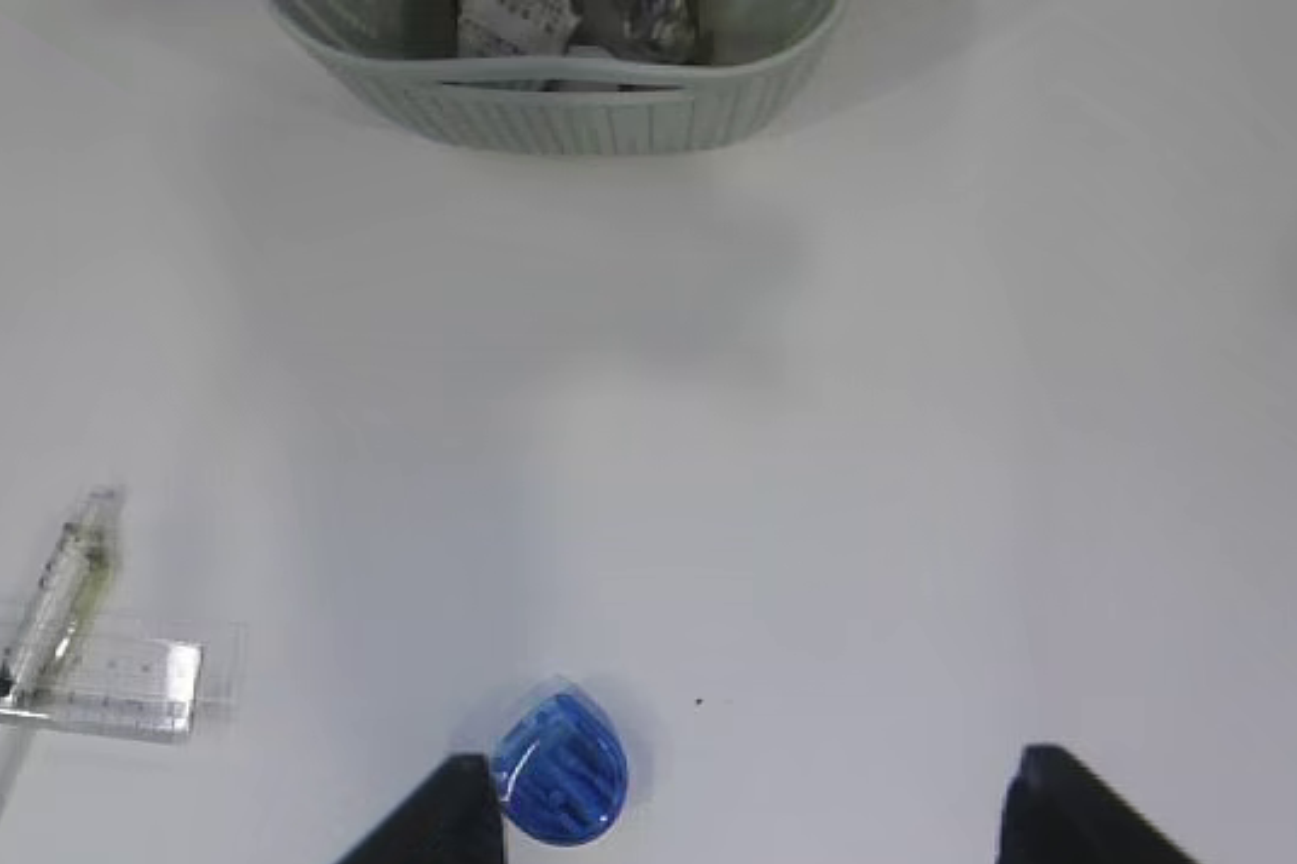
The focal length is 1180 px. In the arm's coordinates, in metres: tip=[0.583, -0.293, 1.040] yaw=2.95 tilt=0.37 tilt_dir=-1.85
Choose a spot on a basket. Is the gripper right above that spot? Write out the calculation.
Basket: pixel (770, 71)
Where the gripper would land: (701, 572)
Gap right in the picture ≈ 0.016 m
Gap up in the picture ≈ 0.126 m
Picture right, in the arm's axes = (cos(yaw), sin(yaw)) = (cos(2.95), sin(2.95)) = (-0.982, 0.190)
Picture up, in the arm's axes = (-sin(yaw), cos(yaw)) = (-0.190, -0.982)
Move = gap right · picture right + gap up · picture up = 0.016 · (-0.982, 0.190) + 0.126 · (-0.190, -0.982) = (-0.040, -0.121) m
Target = tip + move = (0.583, -0.293) + (-0.040, -0.121) = (0.543, -0.414) m
Distance to move = √((-0.040)² + (-0.121)²) = 0.127 m
Lined up (within 0.02 m)? 0.127 ≥ 0.02, so no
